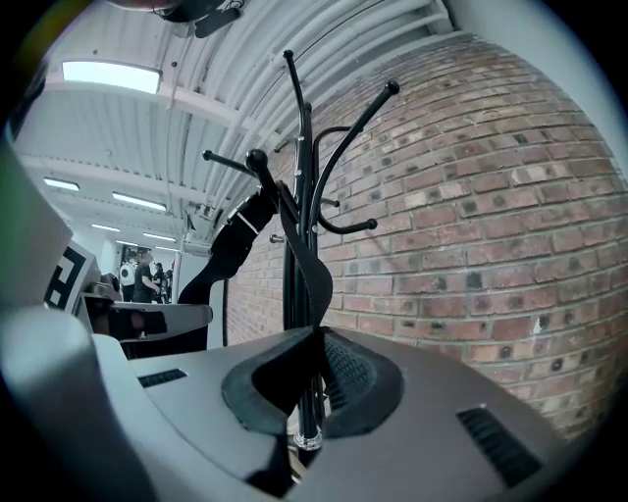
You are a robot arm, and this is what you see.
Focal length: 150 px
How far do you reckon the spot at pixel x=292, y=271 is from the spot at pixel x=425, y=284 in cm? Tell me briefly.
Around 34.5 cm.

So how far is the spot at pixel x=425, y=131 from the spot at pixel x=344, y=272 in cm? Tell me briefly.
About 56.9 cm.

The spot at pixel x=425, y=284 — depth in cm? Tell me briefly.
Around 32.4 cm.

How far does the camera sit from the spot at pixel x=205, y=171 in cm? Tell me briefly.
189.7 cm, roughly.

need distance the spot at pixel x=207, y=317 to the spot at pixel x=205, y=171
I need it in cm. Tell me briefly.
roughly 280.2 cm

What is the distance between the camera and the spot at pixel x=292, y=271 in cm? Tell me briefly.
18.2 cm.

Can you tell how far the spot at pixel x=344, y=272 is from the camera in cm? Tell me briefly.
Roughly 50.5 cm from the viewpoint.

